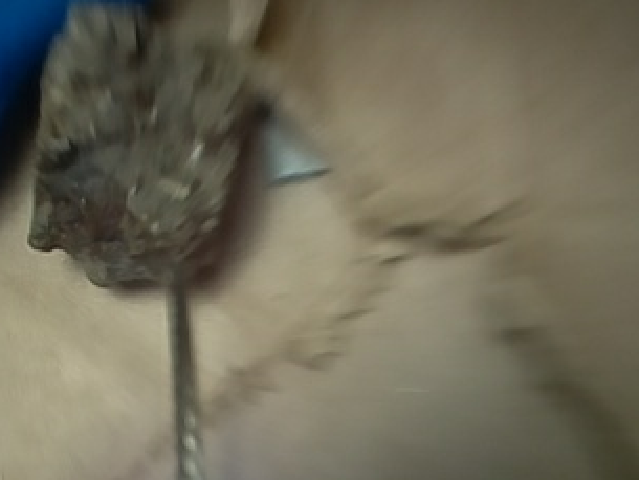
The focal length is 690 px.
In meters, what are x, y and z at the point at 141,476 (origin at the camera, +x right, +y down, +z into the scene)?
(-0.024, 0.033, 0.093)

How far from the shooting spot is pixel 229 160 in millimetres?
90

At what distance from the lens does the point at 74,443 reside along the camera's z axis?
0.307ft

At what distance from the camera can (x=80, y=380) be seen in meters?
0.097

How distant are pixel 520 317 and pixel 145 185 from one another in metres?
0.057

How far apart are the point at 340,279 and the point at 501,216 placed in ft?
0.082

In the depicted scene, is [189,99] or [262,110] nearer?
[189,99]

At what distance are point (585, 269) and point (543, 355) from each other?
14 mm

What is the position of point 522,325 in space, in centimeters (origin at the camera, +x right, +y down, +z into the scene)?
(2.9, 1.2, 10.4)

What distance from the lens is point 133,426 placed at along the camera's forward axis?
0.313 ft

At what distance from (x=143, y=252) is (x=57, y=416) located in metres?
0.029

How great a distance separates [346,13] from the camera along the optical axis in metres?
0.115

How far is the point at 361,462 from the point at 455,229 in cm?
3.6

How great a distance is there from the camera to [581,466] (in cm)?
9.9

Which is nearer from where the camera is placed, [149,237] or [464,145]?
[149,237]

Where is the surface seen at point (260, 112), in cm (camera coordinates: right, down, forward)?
(-0.9, -2.0, 11.0)

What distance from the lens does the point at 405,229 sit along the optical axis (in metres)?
0.106

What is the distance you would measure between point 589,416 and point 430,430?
0.022 m

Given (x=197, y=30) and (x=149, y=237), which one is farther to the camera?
(x=197, y=30)

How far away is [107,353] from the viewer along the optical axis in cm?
9.8

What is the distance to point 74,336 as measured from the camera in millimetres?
99
